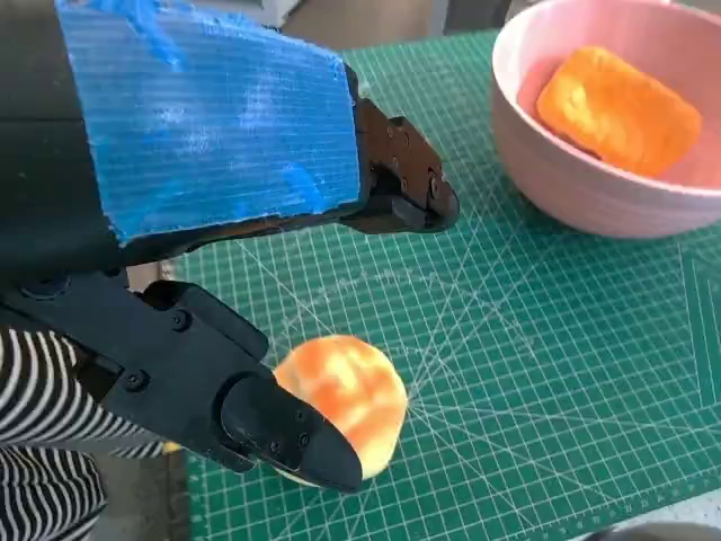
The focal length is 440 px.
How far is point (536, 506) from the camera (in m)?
0.228
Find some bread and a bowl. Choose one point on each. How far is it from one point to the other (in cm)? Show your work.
Bread: at (614, 112), depth ~ 31.2 cm
Bowl: at (669, 40), depth ~ 31.9 cm
Difference across the image ~ 7.1 cm
Depth difference = 31.9 - 31.2 = 0.7 cm
Total distance = sqrt(difference across the image**2 + depth difference**2) = sqrt(7.1**2 + 0.7**2) = 7.1 cm
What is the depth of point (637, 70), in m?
0.337
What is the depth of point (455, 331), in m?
0.279
